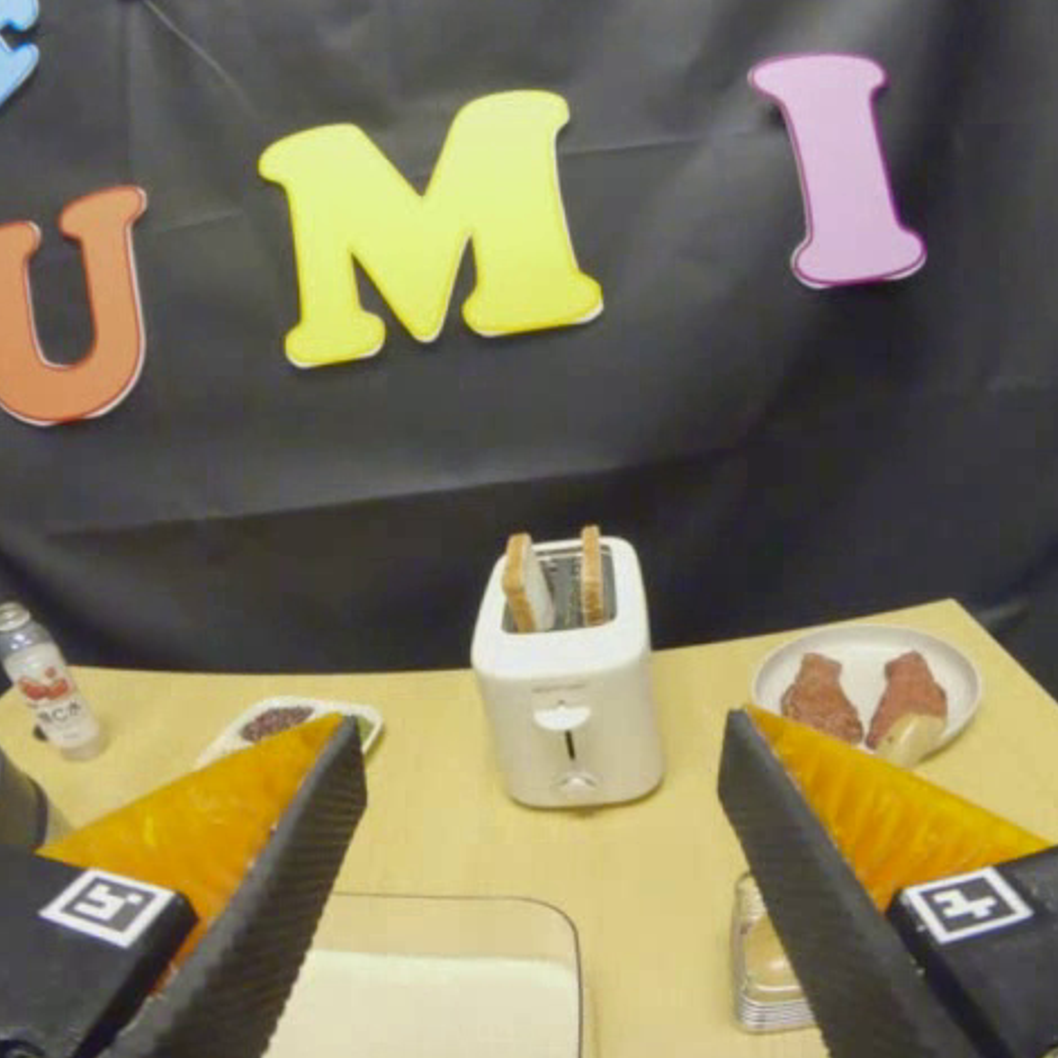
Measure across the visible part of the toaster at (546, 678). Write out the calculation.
Physical size ≈ 11.5 cm
Opposite edges: (480, 686), (647, 667)
Size in pixels = √((647 - 480)² + (686 - 667)²) = 168 px
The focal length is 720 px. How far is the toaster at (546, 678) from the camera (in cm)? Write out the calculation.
Distance = focal length · physical size / size in pixels = 720 · 11.5 / 168 = 49.3 cm
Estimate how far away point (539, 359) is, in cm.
79.5
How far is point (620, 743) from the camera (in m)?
0.473
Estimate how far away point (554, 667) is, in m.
0.464
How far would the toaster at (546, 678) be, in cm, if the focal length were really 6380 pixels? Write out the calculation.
Distance = focal length · physical size / size in pixels = 6380 · 11.5 / 168 = 436.7 cm
